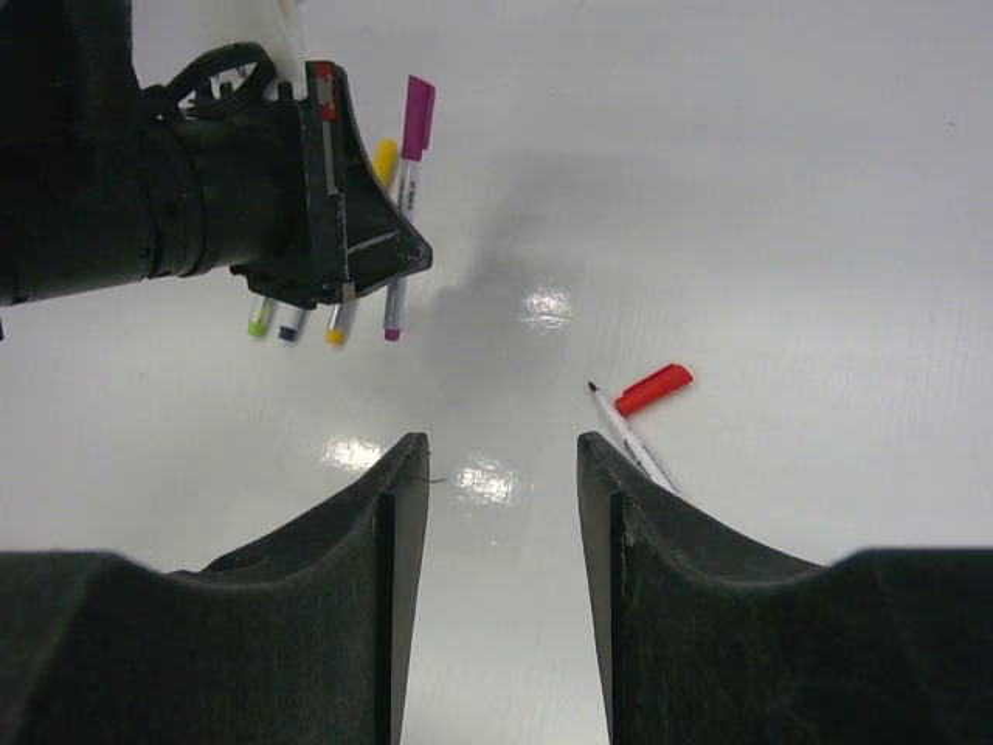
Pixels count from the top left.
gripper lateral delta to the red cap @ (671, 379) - 3.5 inches right
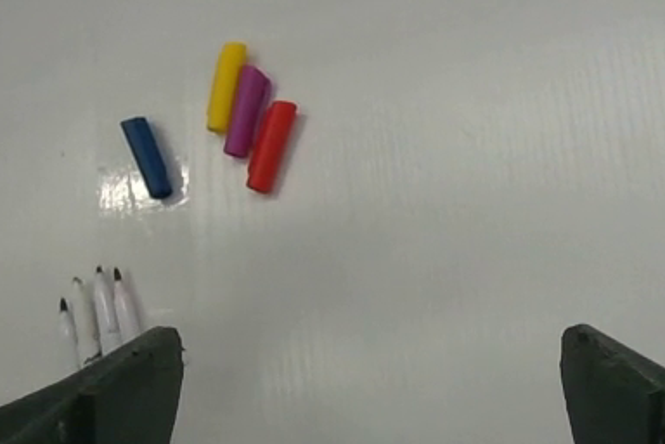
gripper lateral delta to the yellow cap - 2.6 inches left
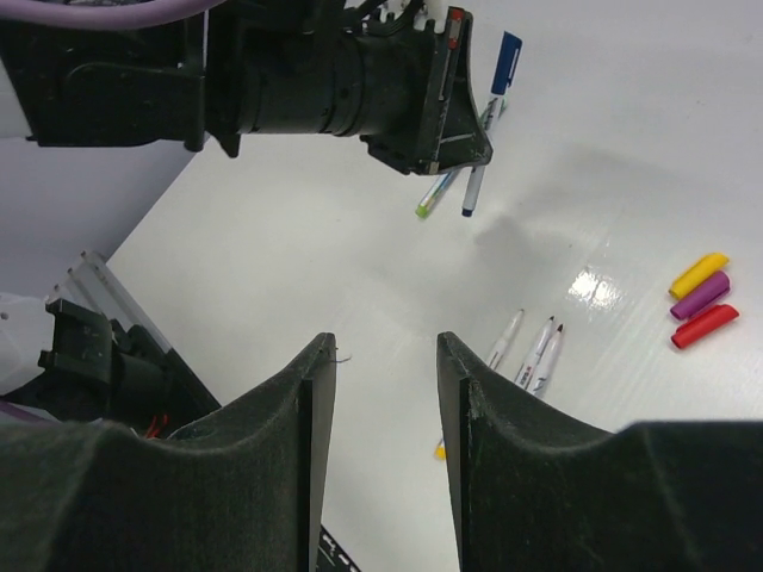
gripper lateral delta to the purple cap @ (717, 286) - 8.8 inches right
